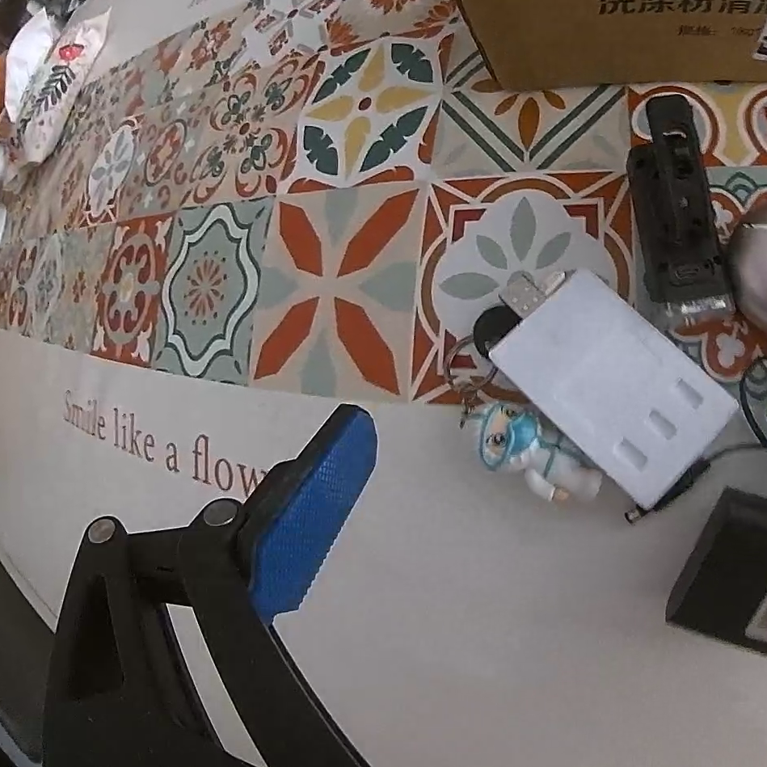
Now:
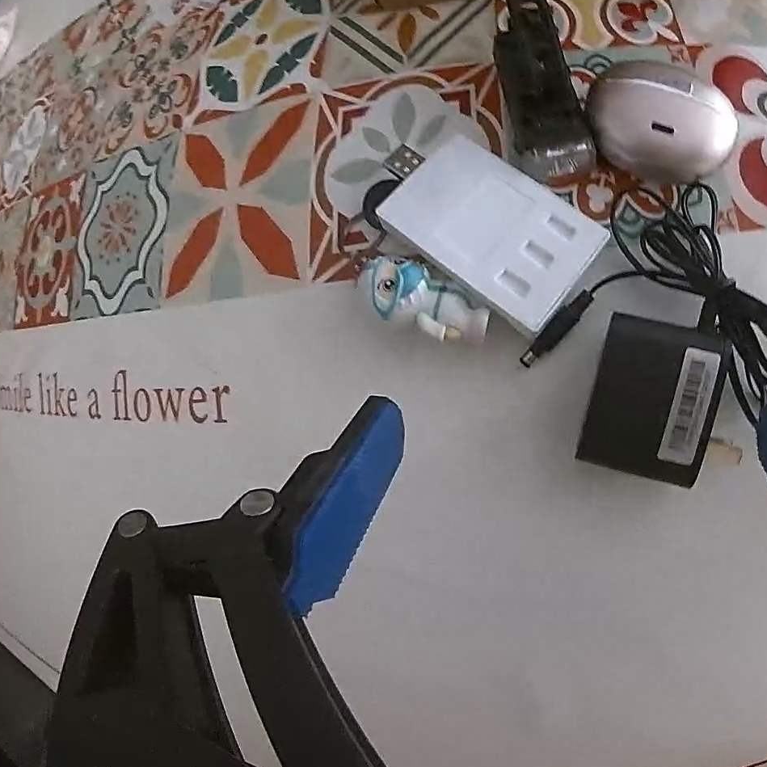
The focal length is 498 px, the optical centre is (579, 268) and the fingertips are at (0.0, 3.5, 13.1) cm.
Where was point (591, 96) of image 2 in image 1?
[734, 239]
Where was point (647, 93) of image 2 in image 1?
out of view
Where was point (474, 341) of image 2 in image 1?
[582, 501]
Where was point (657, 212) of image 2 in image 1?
out of view
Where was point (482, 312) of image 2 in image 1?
[594, 475]
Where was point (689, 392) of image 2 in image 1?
out of view
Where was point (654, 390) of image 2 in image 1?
[755, 572]
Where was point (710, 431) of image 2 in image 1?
out of view
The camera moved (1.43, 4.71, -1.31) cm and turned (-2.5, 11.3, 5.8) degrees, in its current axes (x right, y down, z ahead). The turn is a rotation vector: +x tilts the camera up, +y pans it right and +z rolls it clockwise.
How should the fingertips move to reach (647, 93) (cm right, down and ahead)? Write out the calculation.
In image 1: out of view, so can't triangulate
Depth by eye ~ 18.1 cm
Right of the camera ~ 2.6 cm
Down from the camera ~ -6.7 cm
Offset = (right, down, depth) - fingertips = (2.6, -6.7, 18.1) - (0.0, 3.5, 13.1) = (2.6, -10.2, 5.0) cm
Would closing now pinch that exact spot? no
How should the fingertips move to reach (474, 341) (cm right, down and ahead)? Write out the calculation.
In image 1: (582, 501)
Lens distortion: too large to triangulate
Depth by eye ~ 17.1 cm
Right of the camera = (x - centre x) * depth / focal length = (474 - 579) * 17.1 / 498 = -3.6 cm
Down from the camera = (y - centre y) * depth / focal length = (341 - 268) * 17.1 / 498 = 2.5 cm
Offset = (right, down, depth) - fingertips = (-3.6, 2.5, 17.1) - (0.0, 3.5, 13.1) = (-3.6, -1.0, 4.0) cm
Would closing now pinch that exact spot? no
